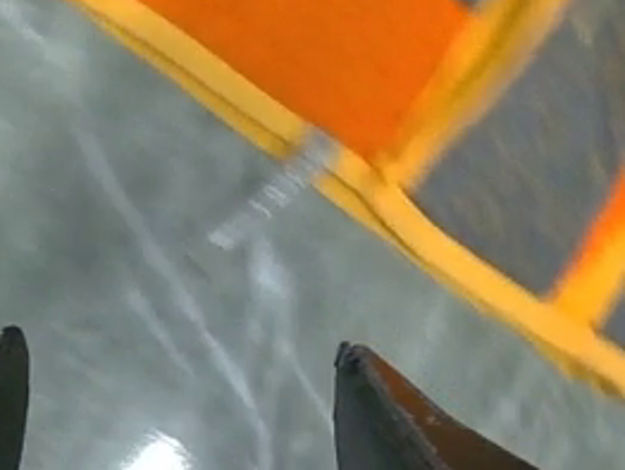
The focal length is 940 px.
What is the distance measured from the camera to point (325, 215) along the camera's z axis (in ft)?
1.015

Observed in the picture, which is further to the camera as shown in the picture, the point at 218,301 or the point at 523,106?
the point at 523,106

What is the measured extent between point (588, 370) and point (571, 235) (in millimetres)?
46

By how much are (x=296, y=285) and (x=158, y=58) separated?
8.5 cm

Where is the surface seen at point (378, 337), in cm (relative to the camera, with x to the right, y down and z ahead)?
(2.1, 3.4, 31.6)

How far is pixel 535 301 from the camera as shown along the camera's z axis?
0.314 meters

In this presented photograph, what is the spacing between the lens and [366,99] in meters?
0.307

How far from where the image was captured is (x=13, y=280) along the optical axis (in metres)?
0.274

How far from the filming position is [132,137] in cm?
28.7

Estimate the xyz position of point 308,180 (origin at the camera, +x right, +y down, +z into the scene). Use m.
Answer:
(-0.002, -0.018, 0.307)

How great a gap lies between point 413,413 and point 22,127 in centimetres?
19.8

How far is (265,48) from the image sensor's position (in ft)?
0.971

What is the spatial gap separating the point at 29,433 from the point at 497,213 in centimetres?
16.7

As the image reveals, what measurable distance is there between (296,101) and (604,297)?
0.394ft

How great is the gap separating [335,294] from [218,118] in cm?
6.9

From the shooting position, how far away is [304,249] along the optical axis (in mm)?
307

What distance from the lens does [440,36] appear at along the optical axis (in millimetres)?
316

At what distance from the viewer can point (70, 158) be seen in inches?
11.03

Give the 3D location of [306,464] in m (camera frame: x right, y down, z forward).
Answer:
(-0.002, 0.075, 0.307)
